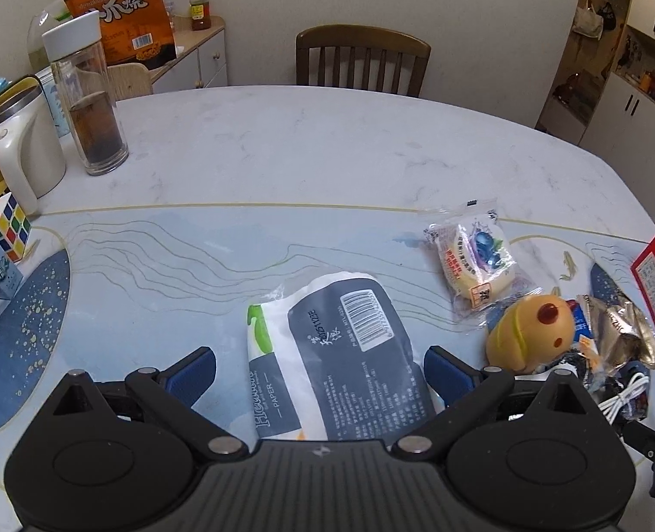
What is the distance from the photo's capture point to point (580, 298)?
245 mm

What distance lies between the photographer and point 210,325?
0.216 m

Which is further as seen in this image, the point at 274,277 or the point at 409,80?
the point at 409,80

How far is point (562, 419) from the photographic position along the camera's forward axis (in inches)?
2.24

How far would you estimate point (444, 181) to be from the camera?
0.349 meters

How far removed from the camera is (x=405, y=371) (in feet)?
0.492

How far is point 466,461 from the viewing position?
2.00 inches

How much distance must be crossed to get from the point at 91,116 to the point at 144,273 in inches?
8.49

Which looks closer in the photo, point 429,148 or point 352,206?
point 352,206

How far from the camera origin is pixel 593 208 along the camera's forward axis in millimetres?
373

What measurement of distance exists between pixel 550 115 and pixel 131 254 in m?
3.330

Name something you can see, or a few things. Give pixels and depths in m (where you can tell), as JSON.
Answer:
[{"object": "wooden chair", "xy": [364, 39], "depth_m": 0.847}, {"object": "cream kettle", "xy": [21, 145]}, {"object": "glass bottle", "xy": [88, 102]}, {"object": "desk", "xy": [324, 158], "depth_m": 0.352}]

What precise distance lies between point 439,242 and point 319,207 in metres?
0.116

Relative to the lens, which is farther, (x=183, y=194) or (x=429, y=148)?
(x=429, y=148)

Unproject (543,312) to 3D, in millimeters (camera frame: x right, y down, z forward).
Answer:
(129, 27, 160)

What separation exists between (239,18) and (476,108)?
953 millimetres

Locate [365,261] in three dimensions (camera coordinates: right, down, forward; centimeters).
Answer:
(3.1, -0.4, 26.4)

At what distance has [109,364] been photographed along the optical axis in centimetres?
18.5
